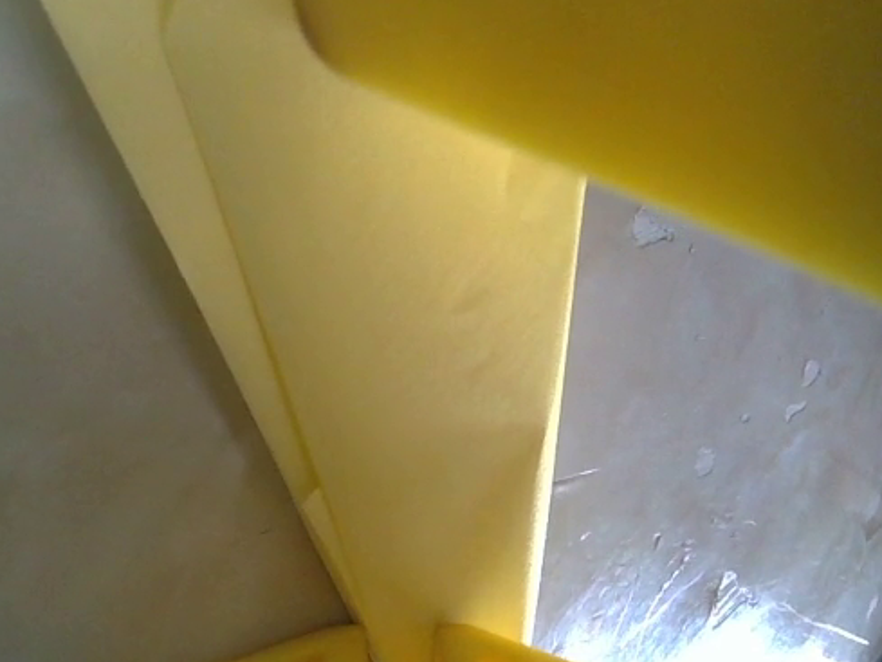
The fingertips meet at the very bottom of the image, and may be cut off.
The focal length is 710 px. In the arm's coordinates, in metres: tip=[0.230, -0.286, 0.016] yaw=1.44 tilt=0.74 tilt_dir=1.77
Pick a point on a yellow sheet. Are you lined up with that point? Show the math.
Yellow sheet: pixel (377, 258)
Going straight down, the gripper lands at: (398, 658)
Gap right in the image ≈ -0.004 m
Gap up in the image ≈ 0.052 m
Image right, in the arm's axes = (cos(yaw), sin(yaw)) = (cos(1.44), sin(1.44)) = (0.130, 0.991)
Image up, in the arm's axes = (-sin(yaw), cos(yaw)) = (-0.991, 0.130)
Move = gap right × image right + gap up × image up = -0.004 × (0.130, 0.991) + 0.052 × (-0.991, 0.130) = (-0.052, 0.003) m
Target = tip + move = (0.230, -0.286) + (-0.052, 0.003) = (0.178, -0.283) m
Length of the move = √((-0.052)² + 0.003²) = 0.052 m
Lined up (within 0.02 m)? 0.052 ≥ 0.02, so no
